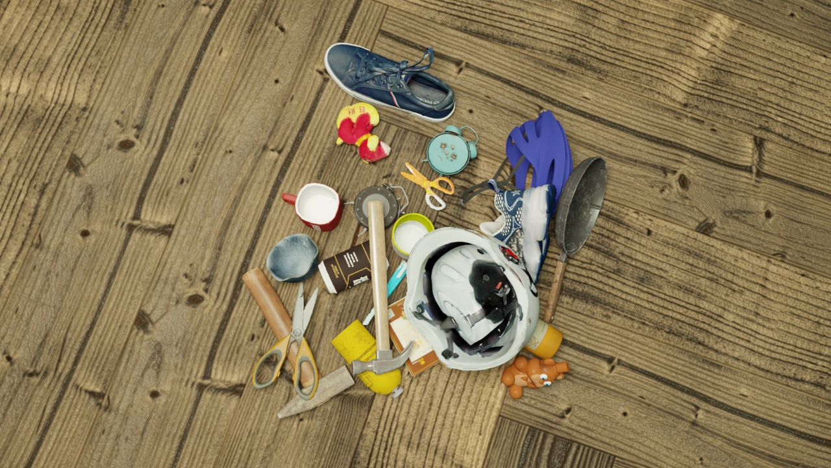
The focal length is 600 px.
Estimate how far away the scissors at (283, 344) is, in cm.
115.3
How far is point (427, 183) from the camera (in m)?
1.236
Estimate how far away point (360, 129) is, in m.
1.200
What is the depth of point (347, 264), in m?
1.154
